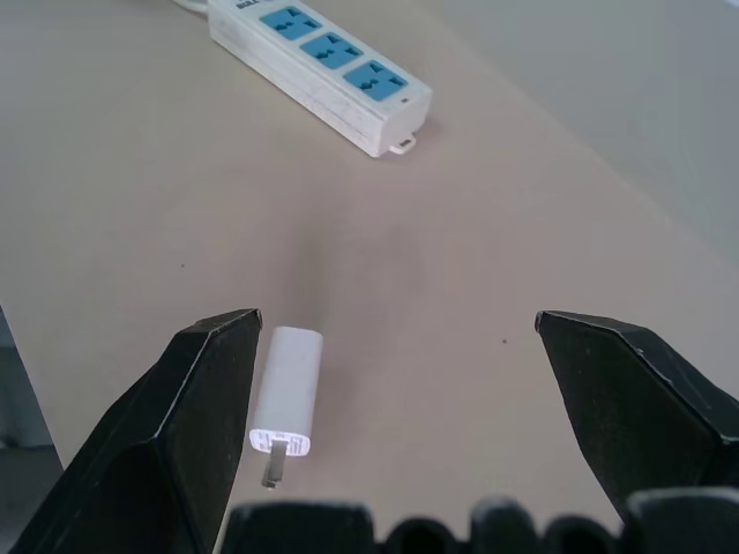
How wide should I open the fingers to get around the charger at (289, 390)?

2.1 cm.

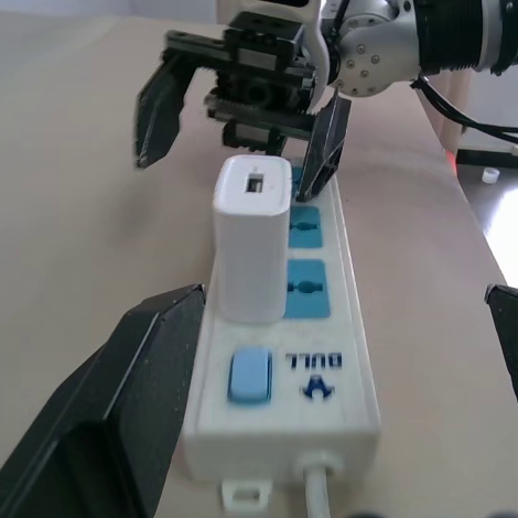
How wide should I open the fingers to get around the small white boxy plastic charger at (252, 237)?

2.3 cm.

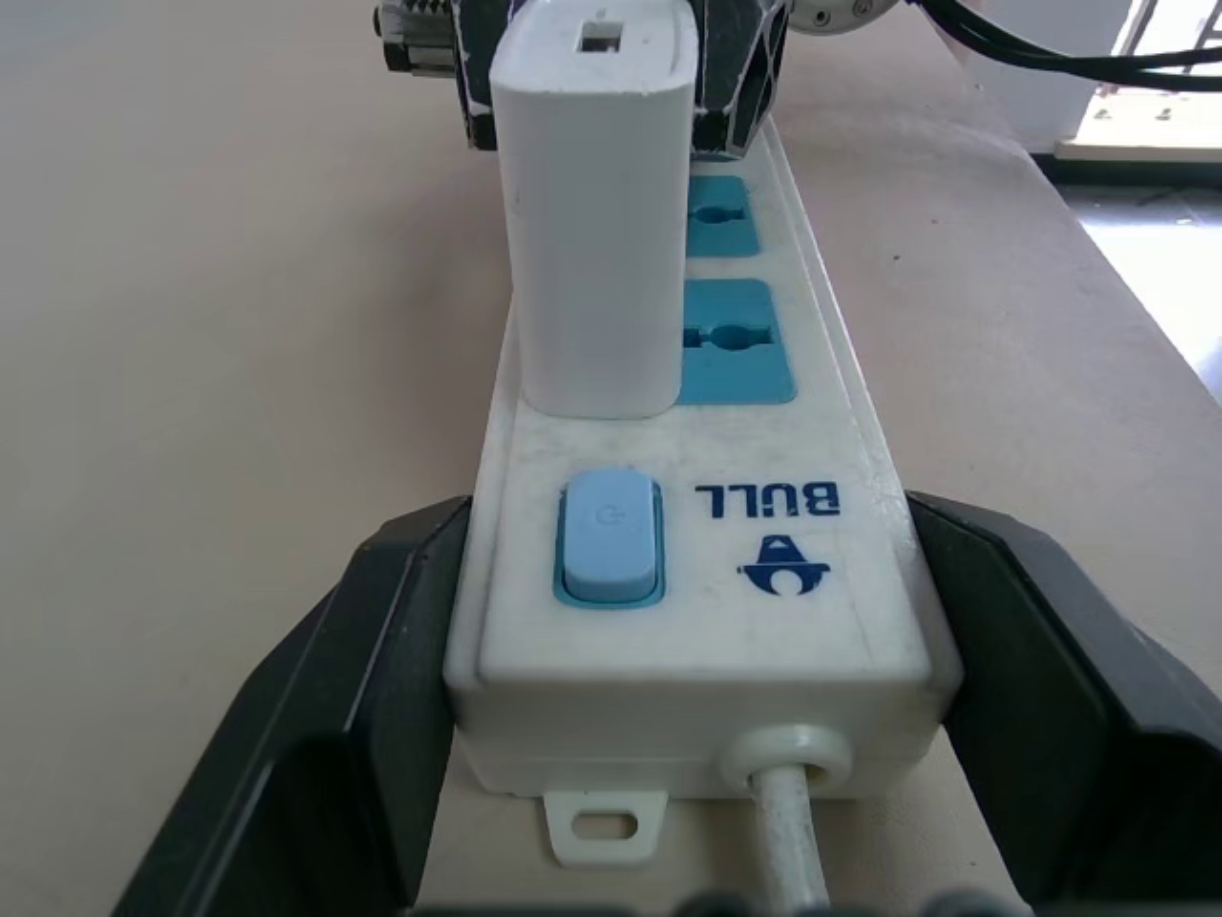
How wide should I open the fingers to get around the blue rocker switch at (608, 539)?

1.2 cm.

